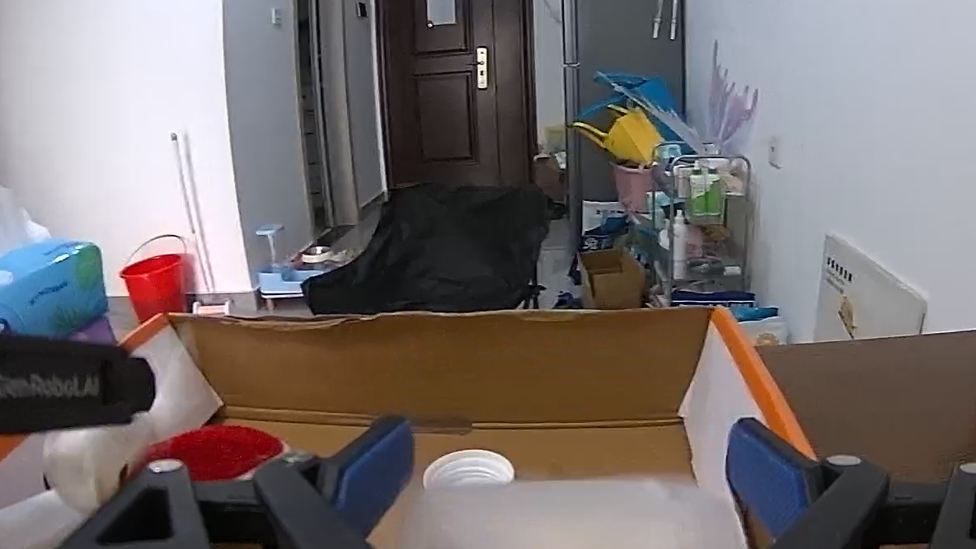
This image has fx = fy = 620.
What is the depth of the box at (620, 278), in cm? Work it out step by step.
Physical span ≈ 21.5 cm
Opposite edges: (582, 280), (645, 278)
Apparent span = sqrt((645 - 582)^2 + (280 - 278)^2) = 63 px
Distance from the camera = focal length * physical span / apparent span = 620 * 21.5 / 63 = 211.6 cm
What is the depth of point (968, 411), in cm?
32.0
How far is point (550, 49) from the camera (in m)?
4.27
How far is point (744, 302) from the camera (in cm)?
179.9
